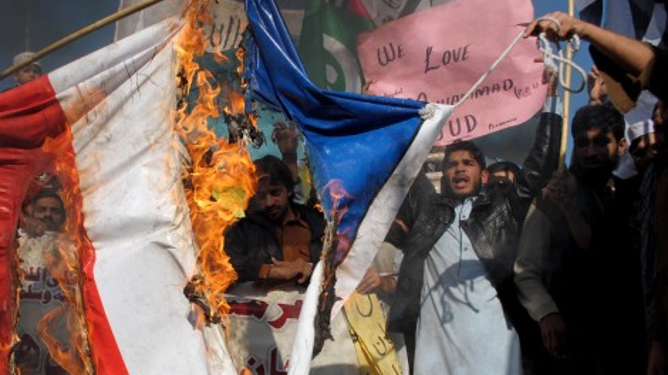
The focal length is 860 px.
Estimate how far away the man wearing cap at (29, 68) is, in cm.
484.4
